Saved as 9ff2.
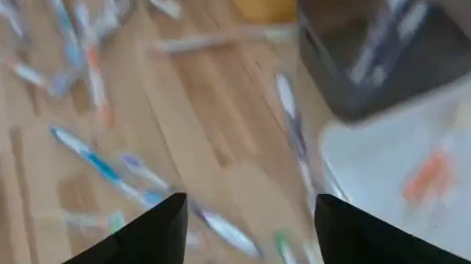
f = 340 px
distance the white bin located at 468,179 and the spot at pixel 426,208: About 5.1 centimeters apart.
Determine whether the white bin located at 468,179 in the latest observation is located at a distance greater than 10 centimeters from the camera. Yes
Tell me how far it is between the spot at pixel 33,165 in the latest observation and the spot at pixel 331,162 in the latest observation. I get 33.7 centimeters.
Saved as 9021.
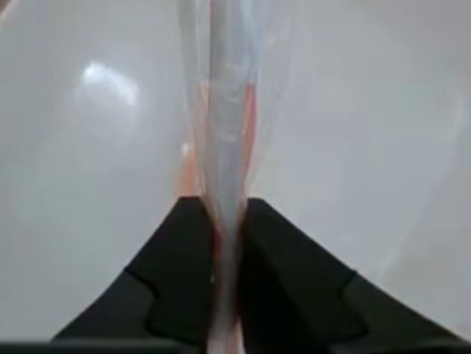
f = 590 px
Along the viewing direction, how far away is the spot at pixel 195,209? It's about 9.9 centimeters away.
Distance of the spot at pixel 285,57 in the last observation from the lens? Estimated at 19.7 centimeters.
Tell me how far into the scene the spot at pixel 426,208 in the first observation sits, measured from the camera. Somewhere near 31.3 centimeters.
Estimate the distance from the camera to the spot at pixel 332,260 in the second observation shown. 8.3 centimeters.
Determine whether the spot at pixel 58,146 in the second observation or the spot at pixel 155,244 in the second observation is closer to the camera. The spot at pixel 155,244 in the second observation is the nearer one.
